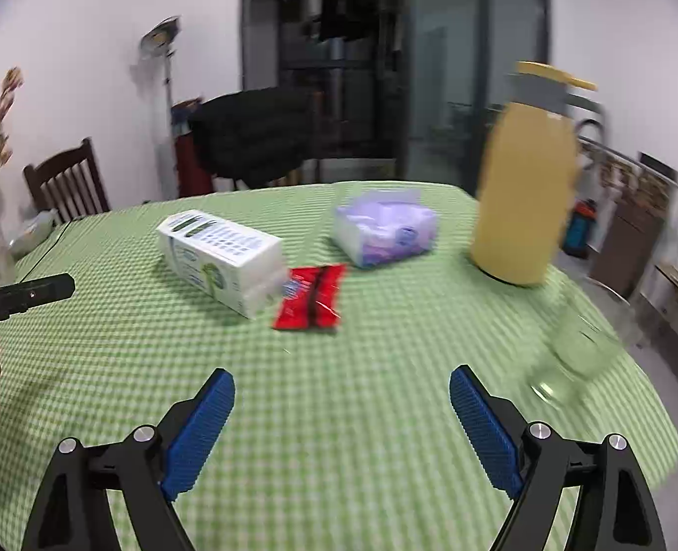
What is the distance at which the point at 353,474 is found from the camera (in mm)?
188

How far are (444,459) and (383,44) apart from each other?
3.376 m

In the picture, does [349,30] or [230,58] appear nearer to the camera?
[230,58]

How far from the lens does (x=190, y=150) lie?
4.881ft

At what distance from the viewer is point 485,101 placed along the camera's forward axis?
70.70 inches

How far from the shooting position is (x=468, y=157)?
205.8 cm

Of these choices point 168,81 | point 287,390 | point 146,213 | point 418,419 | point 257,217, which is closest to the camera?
point 418,419

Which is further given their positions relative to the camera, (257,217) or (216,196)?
(216,196)

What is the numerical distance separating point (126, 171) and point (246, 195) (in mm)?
1216

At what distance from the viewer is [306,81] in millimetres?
2998

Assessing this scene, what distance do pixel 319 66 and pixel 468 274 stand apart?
3.444m

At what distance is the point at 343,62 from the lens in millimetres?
2874

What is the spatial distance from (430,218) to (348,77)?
3.410 meters

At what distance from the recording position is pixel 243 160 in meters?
0.998

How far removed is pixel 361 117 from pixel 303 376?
11.939ft

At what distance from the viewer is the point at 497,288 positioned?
376 millimetres

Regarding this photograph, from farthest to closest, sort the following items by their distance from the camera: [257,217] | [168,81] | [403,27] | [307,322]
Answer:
[403,27], [168,81], [257,217], [307,322]

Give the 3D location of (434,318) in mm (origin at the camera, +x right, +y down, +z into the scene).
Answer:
(107, 48, 329)

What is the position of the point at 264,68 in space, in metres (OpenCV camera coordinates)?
(-0.833, -2.318, 2.777)

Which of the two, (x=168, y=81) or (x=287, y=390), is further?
(x=168, y=81)

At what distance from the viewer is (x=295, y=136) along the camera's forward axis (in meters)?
1.019

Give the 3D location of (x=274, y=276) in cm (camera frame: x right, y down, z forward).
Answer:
(-7.3, 0.1, 34.4)

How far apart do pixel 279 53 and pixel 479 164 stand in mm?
2491
